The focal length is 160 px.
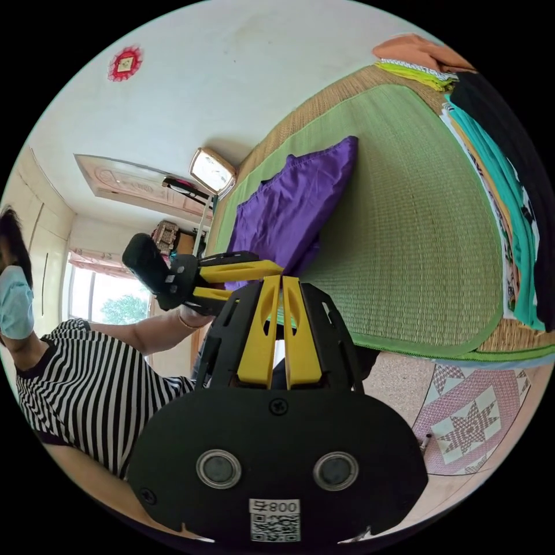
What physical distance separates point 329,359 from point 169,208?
2.470 m

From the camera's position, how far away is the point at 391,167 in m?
0.206

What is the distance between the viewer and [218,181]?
102.0 cm

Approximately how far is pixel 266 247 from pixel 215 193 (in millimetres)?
1033

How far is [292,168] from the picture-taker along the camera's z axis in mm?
390

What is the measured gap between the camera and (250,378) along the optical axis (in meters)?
0.059

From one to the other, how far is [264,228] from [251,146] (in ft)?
2.459

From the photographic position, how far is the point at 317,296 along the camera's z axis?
99 millimetres

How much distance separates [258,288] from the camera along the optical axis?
0.104 meters

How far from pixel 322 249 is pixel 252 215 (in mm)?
379

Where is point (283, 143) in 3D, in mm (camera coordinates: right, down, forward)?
(18, -579, 527)

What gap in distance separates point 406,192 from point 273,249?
12.70 inches

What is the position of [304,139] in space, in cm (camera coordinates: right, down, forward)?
(8.7, -49.0, 42.4)

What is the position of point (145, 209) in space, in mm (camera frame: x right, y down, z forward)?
(-1787, -974, 1599)

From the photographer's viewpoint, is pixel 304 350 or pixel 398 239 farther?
pixel 398 239

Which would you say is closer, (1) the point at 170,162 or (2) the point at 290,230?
(2) the point at 290,230

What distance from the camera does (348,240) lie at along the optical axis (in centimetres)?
26.1

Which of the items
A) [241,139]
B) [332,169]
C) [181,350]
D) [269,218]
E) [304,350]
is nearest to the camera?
[304,350]

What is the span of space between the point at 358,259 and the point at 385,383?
2.239 ft

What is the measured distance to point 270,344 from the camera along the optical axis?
72 millimetres

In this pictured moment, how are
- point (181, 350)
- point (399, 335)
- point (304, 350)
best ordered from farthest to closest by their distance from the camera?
point (181, 350) → point (399, 335) → point (304, 350)

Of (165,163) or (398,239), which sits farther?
(165,163)

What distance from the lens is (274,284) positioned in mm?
108
